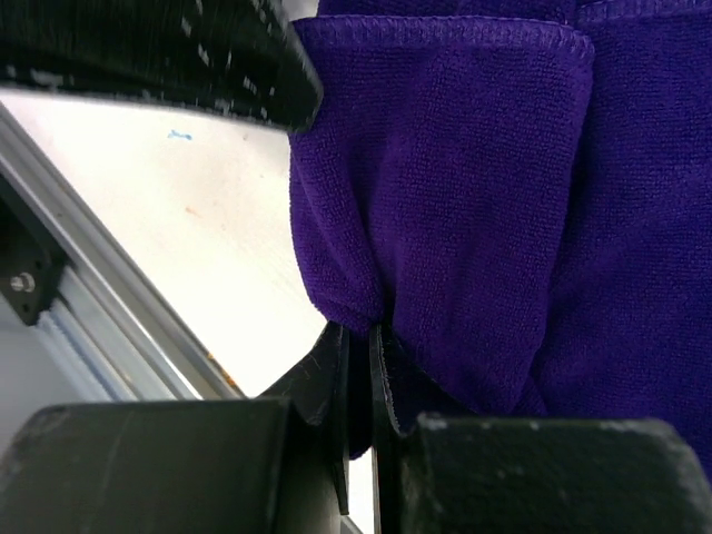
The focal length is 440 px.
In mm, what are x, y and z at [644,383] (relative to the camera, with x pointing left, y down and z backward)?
(-85, 33, -132)

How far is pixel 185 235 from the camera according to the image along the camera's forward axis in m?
0.225

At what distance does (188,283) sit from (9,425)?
0.257m

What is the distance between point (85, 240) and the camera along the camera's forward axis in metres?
0.265

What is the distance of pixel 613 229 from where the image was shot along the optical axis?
12.1cm

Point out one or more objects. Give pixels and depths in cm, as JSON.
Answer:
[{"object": "purple towel", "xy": [467, 200], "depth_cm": 11.5}]

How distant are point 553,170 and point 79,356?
12.17 inches

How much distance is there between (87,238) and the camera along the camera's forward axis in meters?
0.264

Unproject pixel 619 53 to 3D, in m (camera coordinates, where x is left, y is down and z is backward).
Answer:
(-0.067, -0.058, -0.114)

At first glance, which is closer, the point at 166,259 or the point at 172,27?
the point at 172,27

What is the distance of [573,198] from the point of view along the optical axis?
0.124m

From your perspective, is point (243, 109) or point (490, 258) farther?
point (490, 258)

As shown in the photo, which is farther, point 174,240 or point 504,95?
point 174,240

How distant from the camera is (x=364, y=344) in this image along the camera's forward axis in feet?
0.408

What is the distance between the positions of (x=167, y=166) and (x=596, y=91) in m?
0.194

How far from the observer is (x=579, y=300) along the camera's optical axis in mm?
130

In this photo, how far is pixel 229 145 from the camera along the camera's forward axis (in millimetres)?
200

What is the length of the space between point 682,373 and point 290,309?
0.149m
